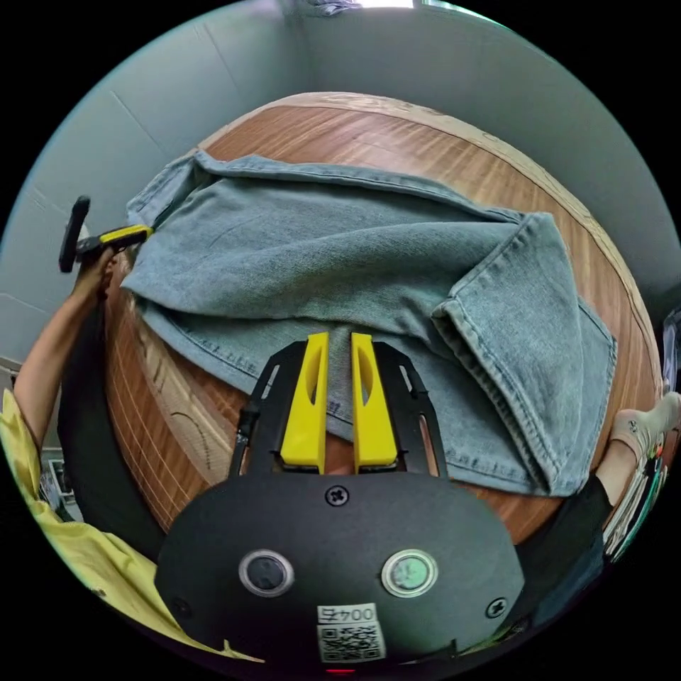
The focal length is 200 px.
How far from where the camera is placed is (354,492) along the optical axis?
45 millimetres

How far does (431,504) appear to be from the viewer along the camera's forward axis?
41 mm

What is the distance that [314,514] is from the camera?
0.04 metres

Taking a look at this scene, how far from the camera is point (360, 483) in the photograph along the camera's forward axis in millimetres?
47

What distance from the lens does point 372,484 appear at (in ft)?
0.15

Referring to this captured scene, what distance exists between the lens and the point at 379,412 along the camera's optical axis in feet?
0.24

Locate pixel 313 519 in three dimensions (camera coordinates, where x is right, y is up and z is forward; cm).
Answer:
(-0.8, -4.6, 3.9)

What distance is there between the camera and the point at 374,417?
0.235 ft

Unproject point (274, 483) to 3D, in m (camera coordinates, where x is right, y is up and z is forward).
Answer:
(-0.019, -0.040, 0.046)

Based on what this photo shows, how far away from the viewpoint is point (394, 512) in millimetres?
40

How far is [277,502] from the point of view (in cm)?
4.2

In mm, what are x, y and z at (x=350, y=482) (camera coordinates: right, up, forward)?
(2, -39, 47)
